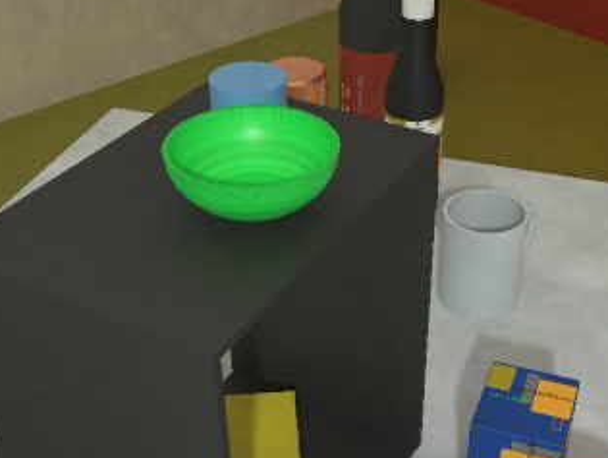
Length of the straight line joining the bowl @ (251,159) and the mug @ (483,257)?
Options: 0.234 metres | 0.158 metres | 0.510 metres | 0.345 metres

0.345 metres

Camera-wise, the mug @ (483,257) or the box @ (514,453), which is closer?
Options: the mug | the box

the box

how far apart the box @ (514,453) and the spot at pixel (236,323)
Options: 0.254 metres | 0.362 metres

0.254 metres

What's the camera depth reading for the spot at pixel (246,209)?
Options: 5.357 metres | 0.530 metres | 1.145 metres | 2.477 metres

0.530 metres

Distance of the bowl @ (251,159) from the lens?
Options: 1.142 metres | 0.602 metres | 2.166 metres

0.602 metres

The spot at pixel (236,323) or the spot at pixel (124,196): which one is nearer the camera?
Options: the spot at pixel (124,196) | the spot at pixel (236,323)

the spot at pixel (236,323)

